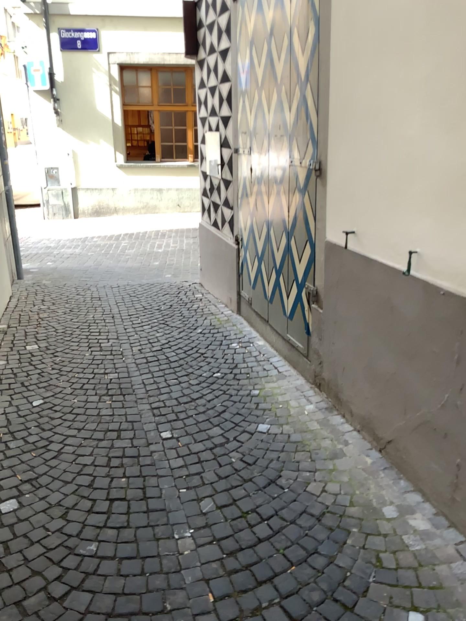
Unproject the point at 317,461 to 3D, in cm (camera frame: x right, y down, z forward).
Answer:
(44, 80, 262)

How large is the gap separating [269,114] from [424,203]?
181cm

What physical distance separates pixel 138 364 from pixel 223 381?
708mm

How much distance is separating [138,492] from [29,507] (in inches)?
18.8

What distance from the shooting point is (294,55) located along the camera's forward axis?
10.0 ft

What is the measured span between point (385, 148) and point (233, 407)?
1.78 m

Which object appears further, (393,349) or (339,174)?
(339,174)

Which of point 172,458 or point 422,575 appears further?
point 172,458

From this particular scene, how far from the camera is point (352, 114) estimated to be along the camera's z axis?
8.33 ft

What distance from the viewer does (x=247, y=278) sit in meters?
4.42

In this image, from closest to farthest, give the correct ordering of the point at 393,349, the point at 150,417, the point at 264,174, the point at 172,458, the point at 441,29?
the point at 441,29 < the point at 393,349 < the point at 172,458 < the point at 150,417 < the point at 264,174

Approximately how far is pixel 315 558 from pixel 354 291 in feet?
4.30

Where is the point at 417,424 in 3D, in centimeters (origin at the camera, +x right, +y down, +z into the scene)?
(82, 54, 229)

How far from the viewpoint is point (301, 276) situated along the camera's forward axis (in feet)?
11.0

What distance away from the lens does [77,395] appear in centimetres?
334

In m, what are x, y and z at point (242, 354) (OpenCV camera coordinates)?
(0.08, 0.39, 4.02)

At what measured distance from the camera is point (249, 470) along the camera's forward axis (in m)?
2.59

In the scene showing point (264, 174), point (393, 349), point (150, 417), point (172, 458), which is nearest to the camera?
point (393, 349)

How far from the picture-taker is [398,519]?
2189mm

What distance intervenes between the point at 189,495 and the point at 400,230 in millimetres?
1549

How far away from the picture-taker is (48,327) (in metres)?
4.60

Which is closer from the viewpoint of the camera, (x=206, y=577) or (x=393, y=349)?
(x=206, y=577)

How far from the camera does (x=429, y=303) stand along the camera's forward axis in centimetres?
213
